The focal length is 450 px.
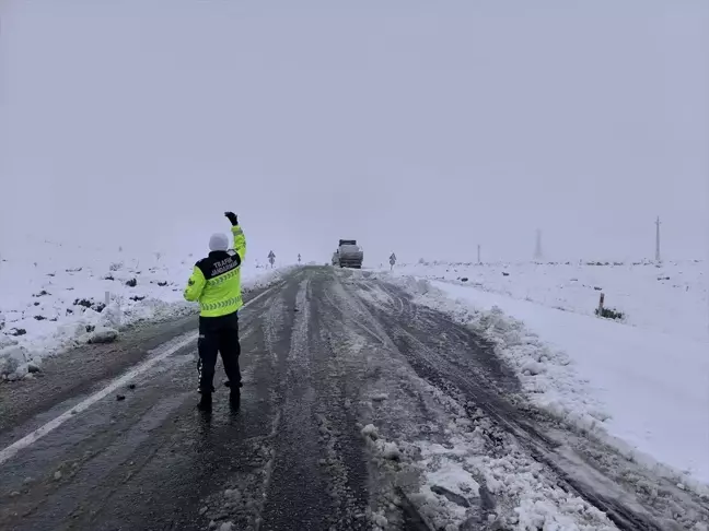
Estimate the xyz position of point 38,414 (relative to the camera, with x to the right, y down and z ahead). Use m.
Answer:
(-3.38, 1.60, 4.84)

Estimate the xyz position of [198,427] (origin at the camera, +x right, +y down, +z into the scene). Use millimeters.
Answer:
(-1559, 1625, 4520)

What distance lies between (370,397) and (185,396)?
2.23 metres

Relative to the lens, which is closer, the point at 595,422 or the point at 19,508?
the point at 19,508

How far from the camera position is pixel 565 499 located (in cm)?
332

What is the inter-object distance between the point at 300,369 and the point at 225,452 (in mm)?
2550

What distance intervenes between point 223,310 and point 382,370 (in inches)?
95.8

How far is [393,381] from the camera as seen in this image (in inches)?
235

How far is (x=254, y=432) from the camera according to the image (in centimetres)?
441

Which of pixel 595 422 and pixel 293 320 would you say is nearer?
pixel 595 422

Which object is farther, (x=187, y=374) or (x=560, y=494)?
(x=187, y=374)

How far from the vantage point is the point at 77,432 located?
4.36m

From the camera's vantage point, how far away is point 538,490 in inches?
135

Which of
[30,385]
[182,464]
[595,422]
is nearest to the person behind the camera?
[182,464]

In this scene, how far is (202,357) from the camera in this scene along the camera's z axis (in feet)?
17.1

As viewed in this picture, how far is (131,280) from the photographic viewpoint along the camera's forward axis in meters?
17.8

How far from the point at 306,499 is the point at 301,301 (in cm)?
1033

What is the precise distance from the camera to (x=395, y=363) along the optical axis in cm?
685

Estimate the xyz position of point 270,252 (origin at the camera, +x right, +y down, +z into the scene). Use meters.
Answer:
(-6.93, -1.04, 37.41)

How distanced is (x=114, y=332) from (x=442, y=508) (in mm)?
7527

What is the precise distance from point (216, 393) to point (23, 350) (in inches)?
147

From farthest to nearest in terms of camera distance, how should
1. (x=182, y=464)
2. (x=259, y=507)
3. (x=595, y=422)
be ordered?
(x=595, y=422), (x=182, y=464), (x=259, y=507)

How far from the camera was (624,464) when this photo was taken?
13.3 ft
